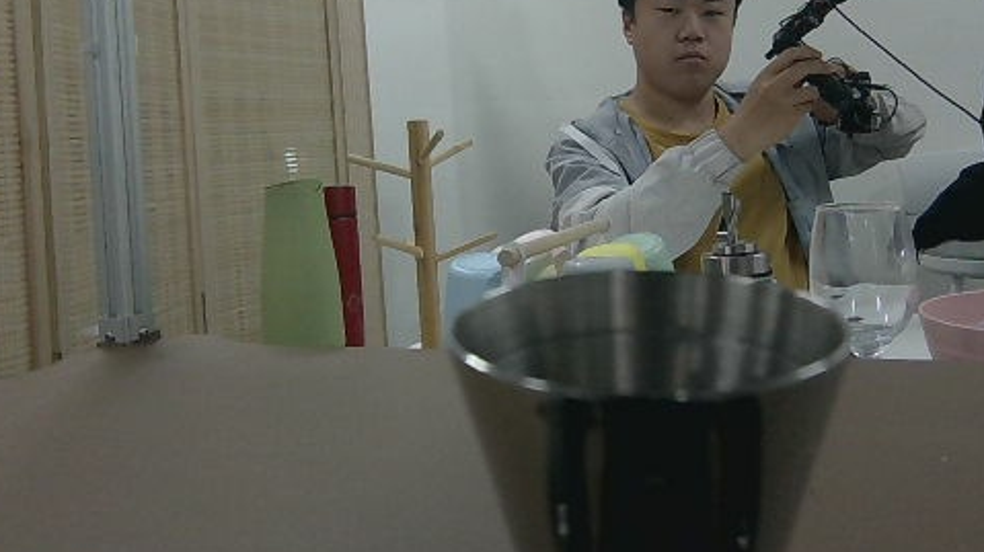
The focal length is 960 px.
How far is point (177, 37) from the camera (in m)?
1.60
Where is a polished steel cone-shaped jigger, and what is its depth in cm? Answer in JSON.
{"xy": [648, 405], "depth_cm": 15.5}
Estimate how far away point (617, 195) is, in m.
1.33
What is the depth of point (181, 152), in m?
1.60
